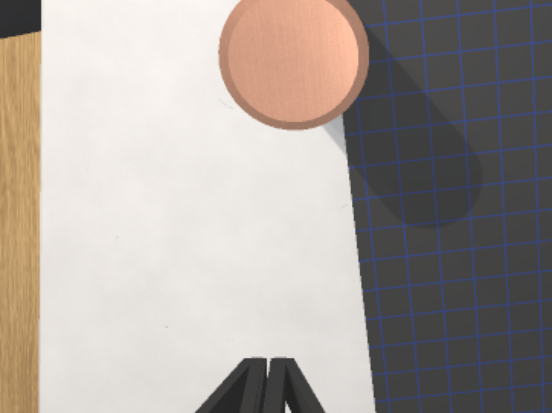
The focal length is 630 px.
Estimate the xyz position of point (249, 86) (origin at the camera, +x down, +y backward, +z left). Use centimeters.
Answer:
(-4.2, -21.7, 0.9)

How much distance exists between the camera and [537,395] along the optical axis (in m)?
0.41

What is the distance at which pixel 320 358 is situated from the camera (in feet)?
1.36

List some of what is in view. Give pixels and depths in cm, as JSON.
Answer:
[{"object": "can", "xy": [293, 54], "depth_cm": 21.2}]

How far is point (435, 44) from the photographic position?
1.102ft

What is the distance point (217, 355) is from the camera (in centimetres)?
41.7

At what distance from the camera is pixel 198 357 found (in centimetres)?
41.9

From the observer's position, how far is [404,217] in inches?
14.68

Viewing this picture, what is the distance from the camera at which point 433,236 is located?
37.6cm

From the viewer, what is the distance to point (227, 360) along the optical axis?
41.8 centimetres

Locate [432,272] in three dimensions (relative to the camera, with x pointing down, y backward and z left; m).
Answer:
(0.040, -0.384, -0.096)
